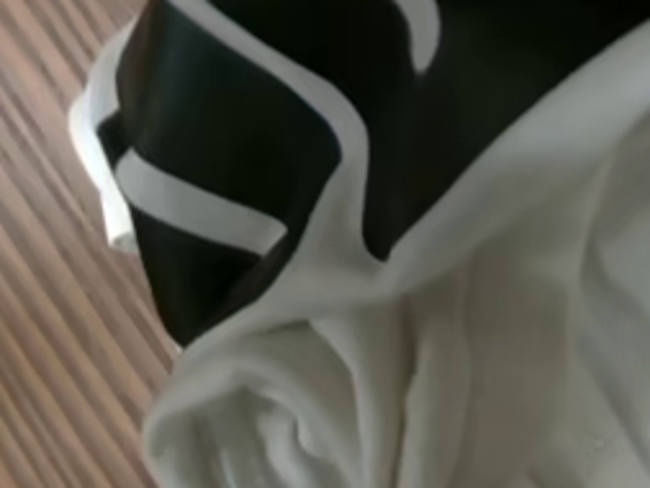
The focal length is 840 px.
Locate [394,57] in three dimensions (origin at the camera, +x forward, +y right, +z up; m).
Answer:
(0.122, 0.010, 0.027)

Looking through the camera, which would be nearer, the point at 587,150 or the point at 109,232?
the point at 587,150

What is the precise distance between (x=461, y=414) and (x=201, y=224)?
52 mm

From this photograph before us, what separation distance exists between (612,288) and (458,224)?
32 millimetres

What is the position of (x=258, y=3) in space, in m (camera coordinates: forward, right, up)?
(0.119, -0.009, 0.034)

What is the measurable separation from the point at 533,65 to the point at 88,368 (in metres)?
0.13

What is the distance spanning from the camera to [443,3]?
0.402 feet

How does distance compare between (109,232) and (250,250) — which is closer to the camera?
(250,250)

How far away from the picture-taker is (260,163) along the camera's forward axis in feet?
0.40

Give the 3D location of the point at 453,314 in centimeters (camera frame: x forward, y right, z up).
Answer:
(13.5, 2.1, -1.1)

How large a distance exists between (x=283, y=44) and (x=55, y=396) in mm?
121

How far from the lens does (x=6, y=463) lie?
211 mm

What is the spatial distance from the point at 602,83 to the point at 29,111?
134mm

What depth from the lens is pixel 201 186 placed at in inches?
4.97

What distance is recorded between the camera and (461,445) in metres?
0.14

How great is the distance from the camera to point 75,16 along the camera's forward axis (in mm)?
194

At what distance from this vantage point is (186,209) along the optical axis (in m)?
0.13

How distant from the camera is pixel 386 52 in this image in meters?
0.12

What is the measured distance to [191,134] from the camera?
0.12 metres

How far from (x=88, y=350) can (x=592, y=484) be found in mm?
117

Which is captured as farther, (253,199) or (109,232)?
(109,232)
